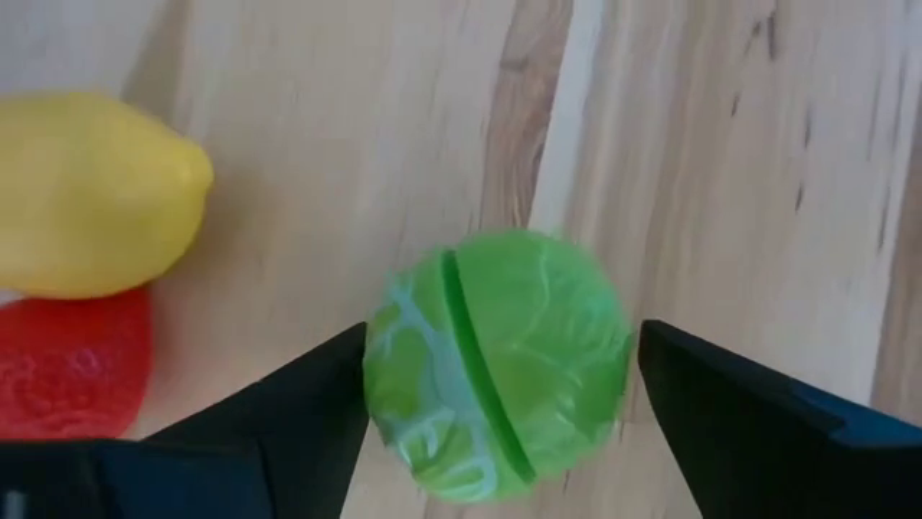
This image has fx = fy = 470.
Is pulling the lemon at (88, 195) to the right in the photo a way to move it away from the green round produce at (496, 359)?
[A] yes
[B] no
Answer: B
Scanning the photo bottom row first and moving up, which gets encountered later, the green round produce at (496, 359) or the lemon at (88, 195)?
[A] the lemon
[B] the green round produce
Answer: A
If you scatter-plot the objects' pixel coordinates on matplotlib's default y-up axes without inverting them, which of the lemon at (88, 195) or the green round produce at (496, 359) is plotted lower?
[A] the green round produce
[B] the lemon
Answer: B
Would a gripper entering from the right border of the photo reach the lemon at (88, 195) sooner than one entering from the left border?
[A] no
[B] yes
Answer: A
